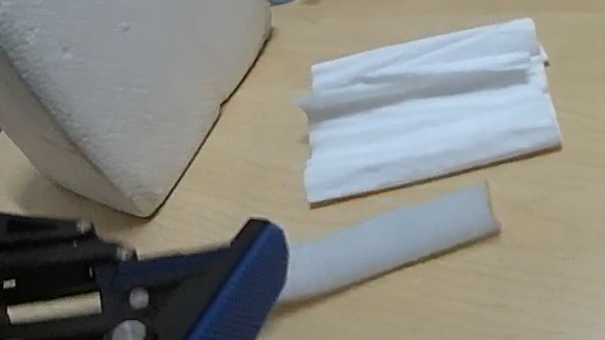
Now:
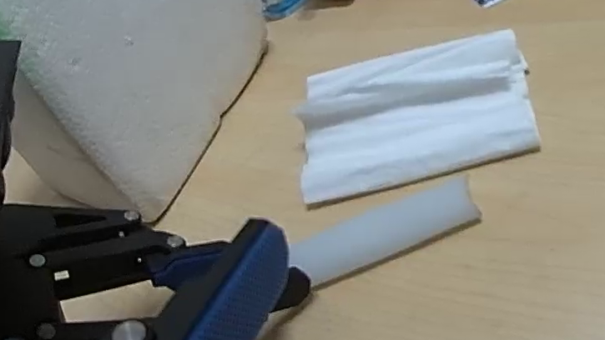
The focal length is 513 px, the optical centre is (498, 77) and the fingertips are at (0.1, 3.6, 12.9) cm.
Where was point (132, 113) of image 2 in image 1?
[126, 103]
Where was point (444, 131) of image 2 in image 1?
[457, 127]
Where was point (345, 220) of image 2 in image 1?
[353, 222]
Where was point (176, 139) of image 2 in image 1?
[172, 130]
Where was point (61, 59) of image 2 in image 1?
[51, 47]
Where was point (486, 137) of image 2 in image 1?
[503, 134]
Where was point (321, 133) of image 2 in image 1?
[326, 126]
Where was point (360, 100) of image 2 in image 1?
[369, 91]
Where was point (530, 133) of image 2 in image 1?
[550, 131]
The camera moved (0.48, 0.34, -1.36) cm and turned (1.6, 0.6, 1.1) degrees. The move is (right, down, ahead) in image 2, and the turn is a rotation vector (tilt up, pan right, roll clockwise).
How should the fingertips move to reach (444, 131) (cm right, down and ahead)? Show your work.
In image 1: (457, 127)
Lens distortion: small
With the camera's turn undone = (457, 127) rotated by (-1.6, -0.6, -1.1) degrees = (453, 142)
Disparity in y = 142 - 131 = 11 px
Pixels from centre = 142 - 77 = 65 px
Depth = (focal length * move down - pixels from centre * move ahead) / disparity = (513 * 0.34 - 65 * (-1.36)) / 11 = (174.42 - (-88.4)) / 11 = 262.82 / 11 = 23.9 cm
Right of the camera = (x - centre x) * depth / focal length = (444 - 498) * 23.9 / 513 = -2.5 cm
Down from the camera = (y - centre y) * depth / focal length = (131 - 77) * 23.9 / 513 = 2.5 cm
Offset = (right, down, depth) - fingertips = (-2.5, 2.5, 23.9) - (0.1, 3.6, 12.9) = (-2.6, -1.1, 11.0) cm
Would the fingertips close on that exact spot? no
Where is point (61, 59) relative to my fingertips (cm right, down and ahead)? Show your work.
In image 1: (51, 47)
Lens distortion: too large to triangulate
Estimated depth ≈ 18.0 cm
Right of the camera ≈ -21.2 cm
Down from the camera ≈ -0.9 cm
Offset = (right, down, depth) - fingertips = (-21.2, -0.9, 18.0) - (0.1, 3.6, 12.9) = (-21.3, -4.5, 5.1) cm
Would the fingertips close on that exact spot? no
